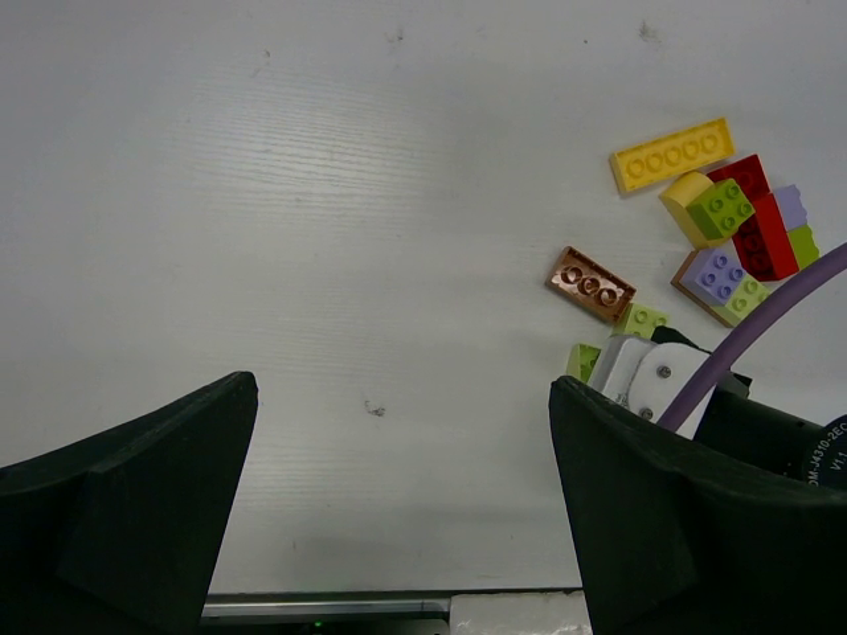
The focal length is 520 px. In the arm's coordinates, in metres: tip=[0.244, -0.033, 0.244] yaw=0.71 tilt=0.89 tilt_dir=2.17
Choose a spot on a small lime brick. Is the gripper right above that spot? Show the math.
Small lime brick: pixel (639, 320)
Spot straight below the gripper: (365, 347)
Offset right in the picture: about 0.198 m
Offset up in the picture: about 0.021 m
Picture right, in the arm's axes = (cos(yaw), sin(yaw)) = (cos(0.71), sin(0.71)) = (0.758, 0.652)
Picture up, in the arm's axes = (-sin(yaw), cos(yaw)) = (-0.652, 0.758)
Move = offset right * picture right + offset up * picture up = 0.198 * (0.758, 0.652) + 0.021 * (-0.652, 0.758) = (0.136, 0.145) m
Target = tip + move = (0.244, -0.033) + (0.136, 0.145) = (0.380, 0.112) m
Distance to move = sqrt(0.136^2 + 0.145^2) = 0.199 m
Lined up (within 0.02 m)? 0.199 >= 0.02, so no
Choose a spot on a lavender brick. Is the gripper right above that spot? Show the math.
Lavender brick: pixel (712, 277)
Spot straight below the gripper: (365, 347)
Offset right in the picture: about 0.250 m
Offset up in the picture: about 0.053 m
Picture right, in the arm's axes = (cos(yaw), sin(yaw)) = (cos(0.71), sin(0.71)) = (0.758, 0.652)
Picture up, in the arm's axes = (-sin(yaw), cos(yaw)) = (-0.652, 0.758)
Move = offset right * picture right + offset up * picture up = 0.250 * (0.758, 0.652) + 0.053 * (-0.652, 0.758) = (0.155, 0.203) m
Target = tip + move = (0.244, -0.033) + (0.155, 0.203) = (0.399, 0.170) m
Distance to move = sqrt(0.155^2 + 0.203^2) = 0.255 m
Lined up (within 0.02 m)? 0.255 >= 0.02, so no
